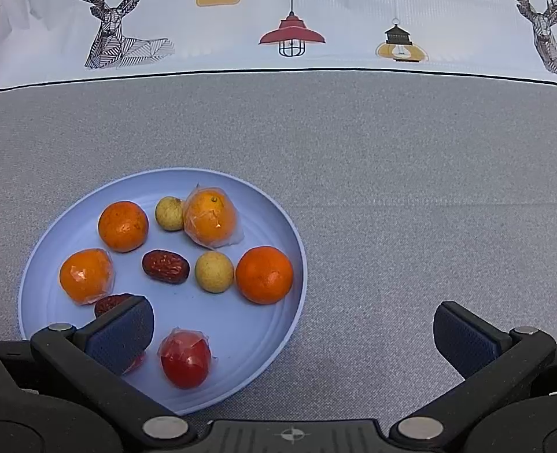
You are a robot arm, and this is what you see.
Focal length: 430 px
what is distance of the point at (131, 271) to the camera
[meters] 0.296 meters
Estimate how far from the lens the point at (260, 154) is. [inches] 15.0 inches
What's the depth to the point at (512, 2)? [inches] 19.2 inches
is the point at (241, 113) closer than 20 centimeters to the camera No
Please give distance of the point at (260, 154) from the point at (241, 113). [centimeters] 6.5 centimeters
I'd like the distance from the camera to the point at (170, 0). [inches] 20.3 inches
